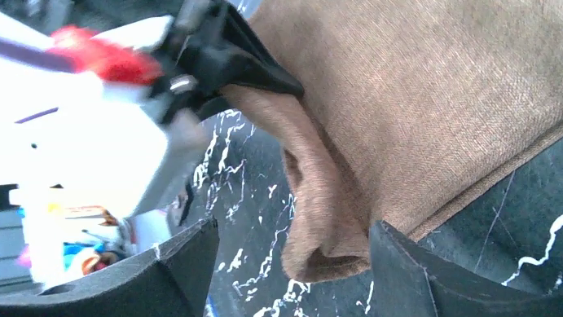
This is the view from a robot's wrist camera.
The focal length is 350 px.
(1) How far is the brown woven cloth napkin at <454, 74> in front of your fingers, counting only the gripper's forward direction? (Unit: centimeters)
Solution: around 6.7 cm
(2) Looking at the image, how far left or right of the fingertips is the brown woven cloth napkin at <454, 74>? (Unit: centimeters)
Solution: right by 7.9 cm
